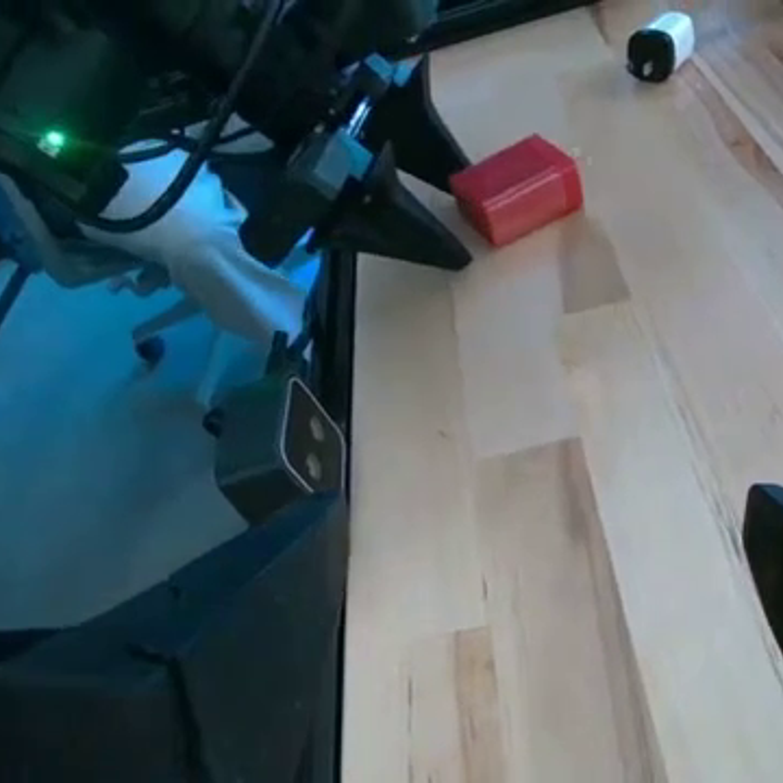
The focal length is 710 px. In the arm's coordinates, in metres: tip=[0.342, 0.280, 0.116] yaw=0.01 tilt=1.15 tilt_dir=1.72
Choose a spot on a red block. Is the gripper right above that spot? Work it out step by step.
Red block: pixel (516, 192)
Going straight down, the gripper lands at: (670, 751)
Gap right in the image ≈ -0.029 m
Gap up in the image ≈ 0.260 m
Image right, in the arm's axes = (cos(yaw), sin(yaw)) = (cos(0.01), sin(0.01)) = (1.000, 0.010)
Image up, in the arm's axes = (-sin(yaw), cos(yaw)) = (-0.010, 1.000)
Move = gap right × image right + gap up × image up = -0.029 × (1.000, 0.010) + 0.260 × (-0.010, 1.000) = (-0.032, 0.260) m
New position = tip + move = (0.342, 0.280) + (-0.032, 0.260) = (0.310, 0.540) m
Distance to move = √((-0.032)² + 0.260²) = 0.262 m
Lined up (within 0.02 m)? 0.262 ≥ 0.02, so no
